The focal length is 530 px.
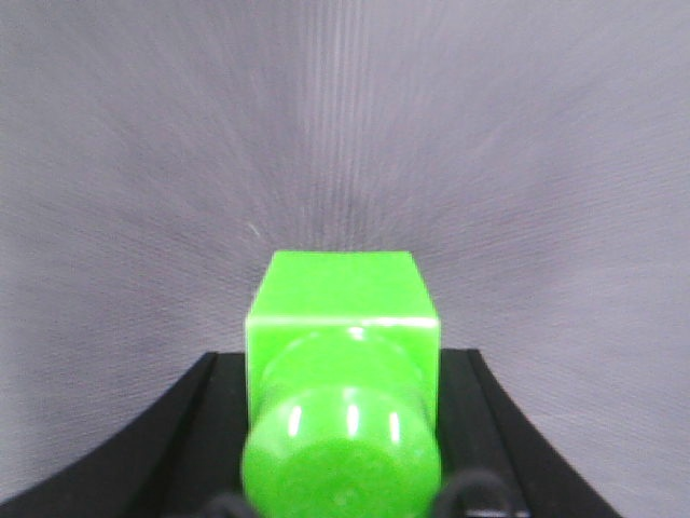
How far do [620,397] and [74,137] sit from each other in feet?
0.59

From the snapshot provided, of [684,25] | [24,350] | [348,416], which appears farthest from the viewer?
[24,350]

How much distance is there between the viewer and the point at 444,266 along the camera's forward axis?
161 millimetres

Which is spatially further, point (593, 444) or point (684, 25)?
point (593, 444)

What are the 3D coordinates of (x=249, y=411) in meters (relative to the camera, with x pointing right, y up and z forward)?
(-0.014, -0.029, 0.088)

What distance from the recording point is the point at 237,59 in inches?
5.92

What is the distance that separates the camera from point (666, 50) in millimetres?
147

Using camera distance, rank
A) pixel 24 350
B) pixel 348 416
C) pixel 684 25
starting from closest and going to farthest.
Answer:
pixel 348 416 → pixel 684 25 → pixel 24 350

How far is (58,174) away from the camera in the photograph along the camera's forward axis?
15.7 cm

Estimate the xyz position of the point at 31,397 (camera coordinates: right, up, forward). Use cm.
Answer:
(-9.5, -5.1, 17.0)

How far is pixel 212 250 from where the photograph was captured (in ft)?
0.53

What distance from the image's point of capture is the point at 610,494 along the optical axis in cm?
17.1

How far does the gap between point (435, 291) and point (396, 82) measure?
0.06 m

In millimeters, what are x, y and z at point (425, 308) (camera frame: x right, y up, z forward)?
(17, -13, 95)

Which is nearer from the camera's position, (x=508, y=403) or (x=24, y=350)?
(x=508, y=403)

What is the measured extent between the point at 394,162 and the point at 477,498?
10.1cm

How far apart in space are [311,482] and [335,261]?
0.05 metres

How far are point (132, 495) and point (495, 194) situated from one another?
4.88 inches

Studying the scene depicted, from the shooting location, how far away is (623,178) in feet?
0.51

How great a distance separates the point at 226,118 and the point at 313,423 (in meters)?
0.10

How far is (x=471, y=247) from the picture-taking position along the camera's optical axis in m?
0.16

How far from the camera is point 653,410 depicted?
0.544 ft

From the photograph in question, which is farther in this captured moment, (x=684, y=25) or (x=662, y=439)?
(x=662, y=439)
